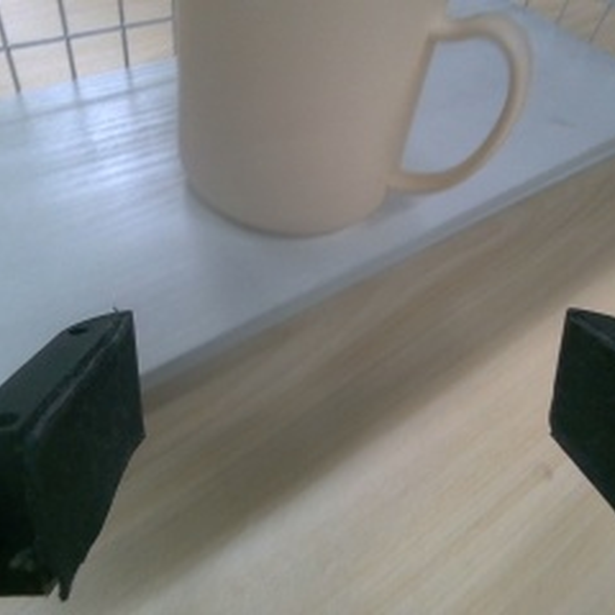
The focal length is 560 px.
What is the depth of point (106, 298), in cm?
17.7
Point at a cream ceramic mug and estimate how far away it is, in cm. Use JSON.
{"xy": [301, 70], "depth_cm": 15.0}
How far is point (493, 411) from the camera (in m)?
0.19
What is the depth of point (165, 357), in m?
0.17
